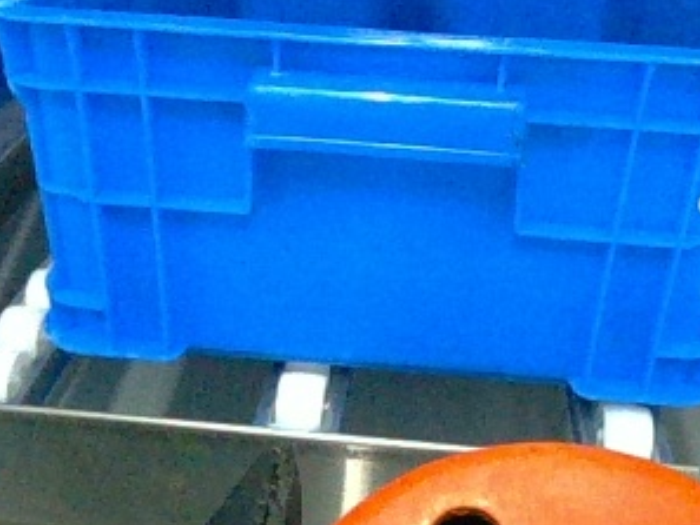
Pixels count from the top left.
Please tell me the depth of the surface at column 272, row 222 as seen from the camera. -> 39.1 cm
Checking: how far is the surface at column 24, row 29 from my camera right now? -> 36.0 cm
From the camera's point of view, is the surface at column 121, row 217 more than 90 cm away? Yes or no? -> no
